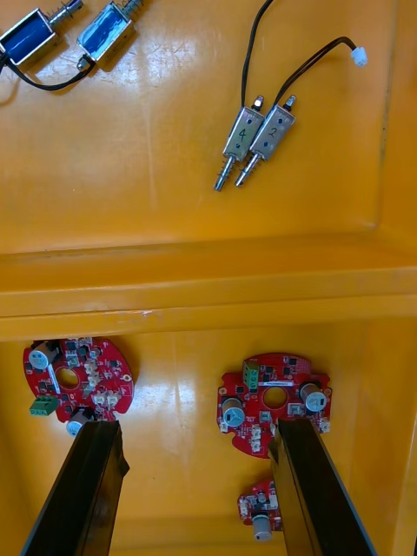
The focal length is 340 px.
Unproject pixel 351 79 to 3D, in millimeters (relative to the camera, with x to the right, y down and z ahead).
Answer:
(93, -116, 207)

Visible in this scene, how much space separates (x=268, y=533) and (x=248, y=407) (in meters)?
0.132

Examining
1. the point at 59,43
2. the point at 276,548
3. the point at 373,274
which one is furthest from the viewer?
the point at 276,548

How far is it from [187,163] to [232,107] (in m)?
0.044

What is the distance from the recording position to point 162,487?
31.0 centimetres

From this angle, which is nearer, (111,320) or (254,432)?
(111,320)

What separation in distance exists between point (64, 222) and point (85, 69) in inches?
3.80

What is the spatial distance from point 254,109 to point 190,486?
12.42 inches

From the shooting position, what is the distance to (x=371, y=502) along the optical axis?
0.271 meters

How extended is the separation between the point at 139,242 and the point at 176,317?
2.94 inches

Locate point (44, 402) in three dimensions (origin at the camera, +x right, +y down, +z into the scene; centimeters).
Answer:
(-12.2, 10.5, 26.7)

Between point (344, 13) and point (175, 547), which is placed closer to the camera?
point (344, 13)

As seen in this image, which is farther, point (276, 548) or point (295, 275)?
point (276, 548)

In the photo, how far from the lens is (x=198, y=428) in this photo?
28.8 cm

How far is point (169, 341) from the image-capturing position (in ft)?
0.862

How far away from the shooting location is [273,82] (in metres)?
0.207

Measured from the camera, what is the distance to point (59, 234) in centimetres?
23.7

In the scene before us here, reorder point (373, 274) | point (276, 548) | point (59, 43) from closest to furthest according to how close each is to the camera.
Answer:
point (373, 274) → point (59, 43) → point (276, 548)

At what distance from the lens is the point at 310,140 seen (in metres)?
0.218

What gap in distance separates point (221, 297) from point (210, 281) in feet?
0.035

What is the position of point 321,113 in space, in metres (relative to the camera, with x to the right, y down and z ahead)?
(0.076, -0.098, 0.213)

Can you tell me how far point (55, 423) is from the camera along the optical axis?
0.290 metres

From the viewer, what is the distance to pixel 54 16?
0.621 feet
